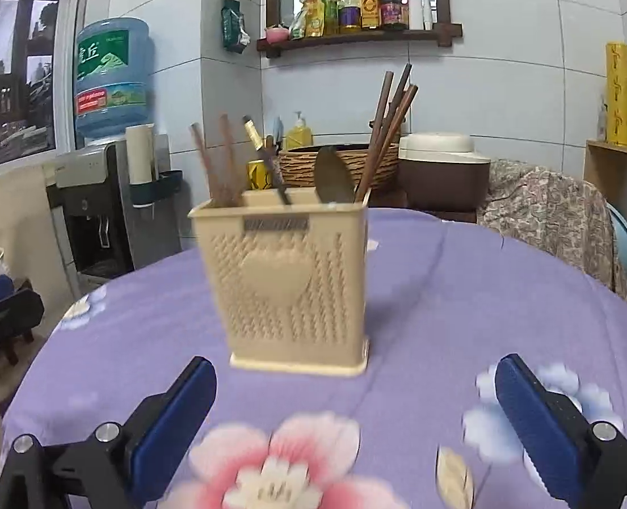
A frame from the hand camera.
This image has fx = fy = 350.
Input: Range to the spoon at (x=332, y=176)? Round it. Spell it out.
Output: twenty-seven centimetres
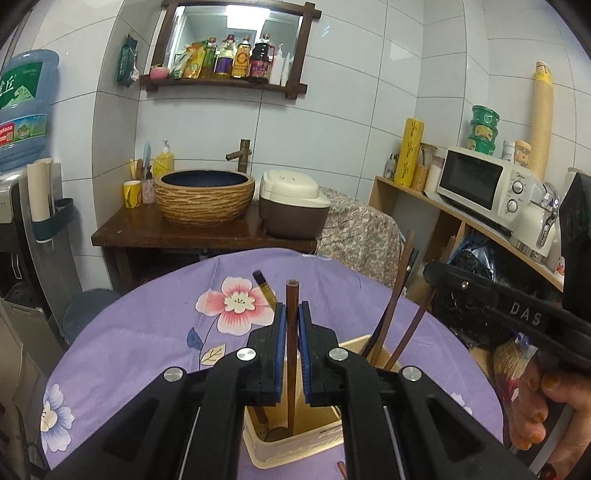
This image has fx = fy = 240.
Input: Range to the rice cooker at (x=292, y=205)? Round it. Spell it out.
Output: sixty-nine centimetres
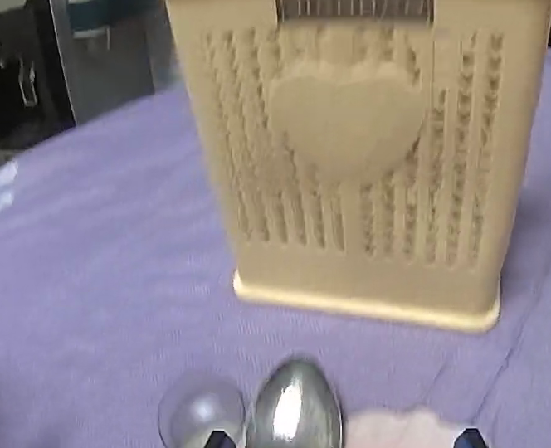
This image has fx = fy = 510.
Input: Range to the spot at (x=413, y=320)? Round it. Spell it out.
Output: twenty-three centimetres
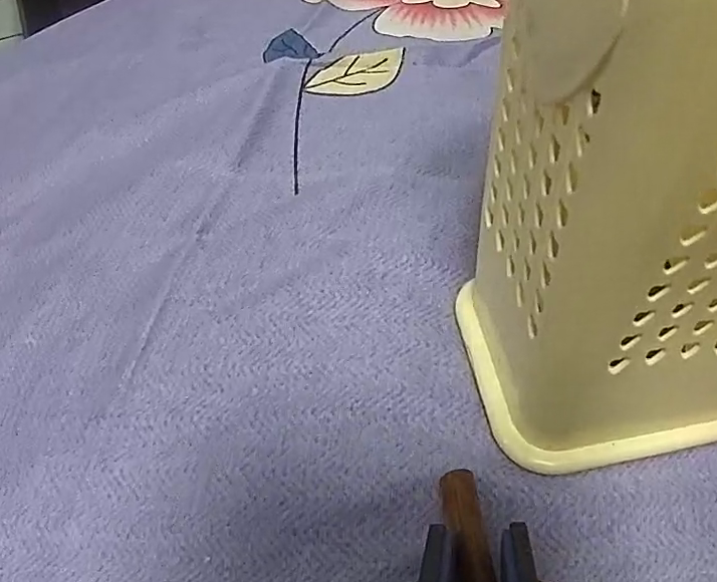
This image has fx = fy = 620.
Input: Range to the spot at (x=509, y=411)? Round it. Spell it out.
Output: fourteen centimetres
